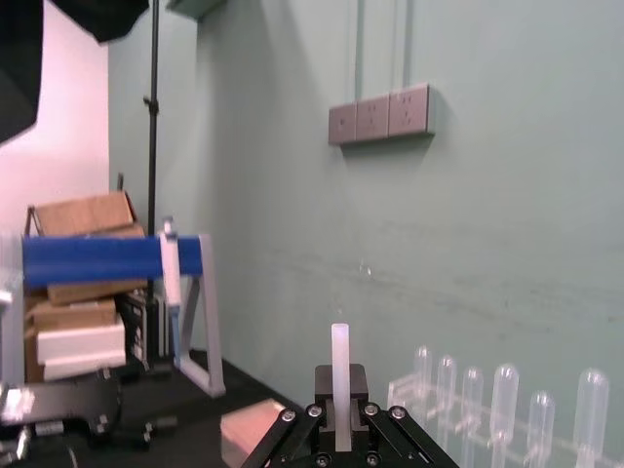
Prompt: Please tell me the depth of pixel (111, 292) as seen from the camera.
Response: Estimated at 1741 mm.

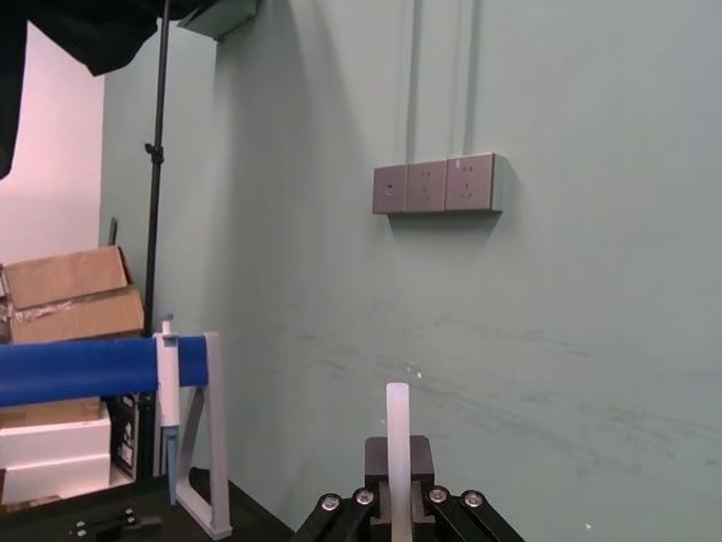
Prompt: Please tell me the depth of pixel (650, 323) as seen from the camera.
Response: Estimated at 617 mm.

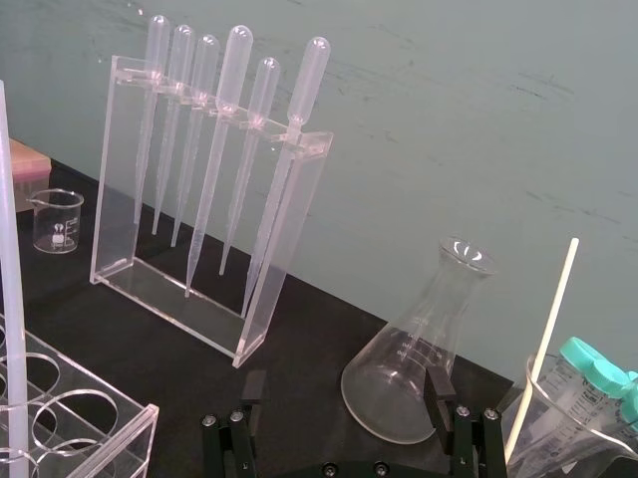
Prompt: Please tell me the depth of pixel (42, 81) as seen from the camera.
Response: Estimated at 828 mm.

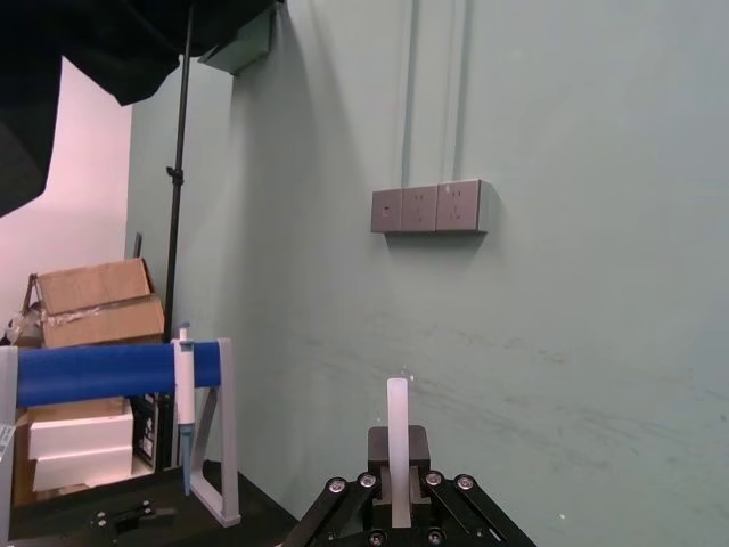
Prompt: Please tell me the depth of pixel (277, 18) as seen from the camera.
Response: Estimated at 1319 mm.

